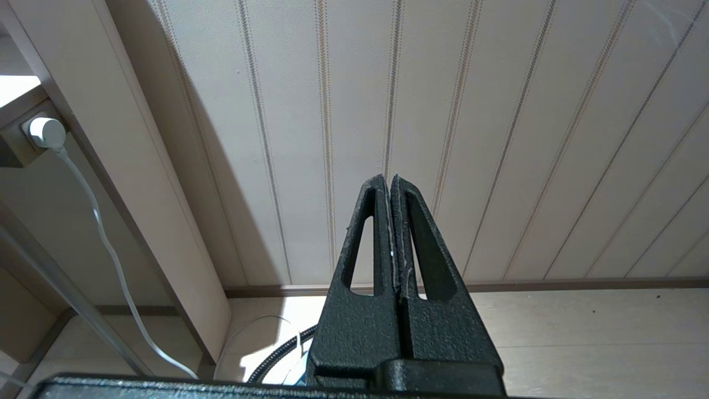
Of pixel column 534, row 363 and pixel column 321, row 148, the one nearer the lens is pixel column 321, row 148.
Comparing how far pixel column 651, row 96 and pixel column 83, row 64 are from the camera, the farther is pixel column 651, row 96.
The estimated depth of pixel column 333, row 176 from the camera is 0.730 meters.
Measured from the camera, pixel column 97, row 92 is 0.478 meters away.
The distance from pixel column 321, row 148 to pixel column 75, row 100 is 0.376 meters.
